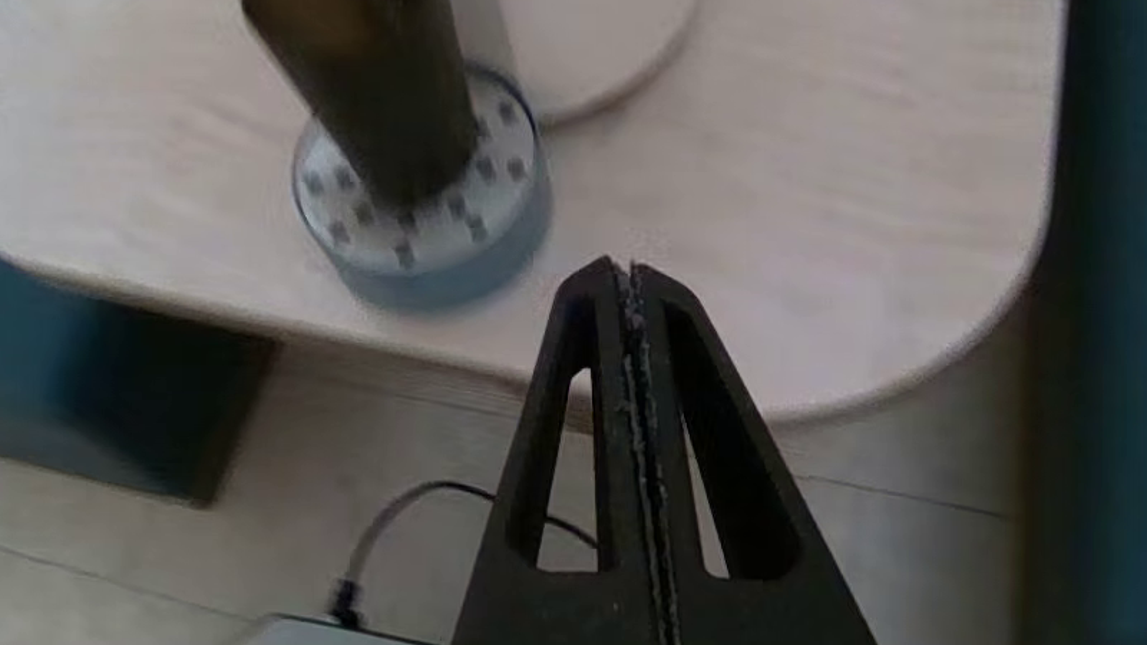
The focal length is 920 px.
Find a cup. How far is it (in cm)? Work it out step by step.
Position in the image: (351, 20)
Opposite edges: (304, 100), (448, 0)
Apparent span = √((448 − 304)² + (100 − 0)²) = 175 px
Real span ≈ 6.5 cm
Distance from the camera = focal length × real span / apparent span = 920 × 6.5 / 175 = 34.2 cm
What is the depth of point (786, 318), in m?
0.411
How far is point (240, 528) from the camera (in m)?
1.227
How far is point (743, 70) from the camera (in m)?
0.477
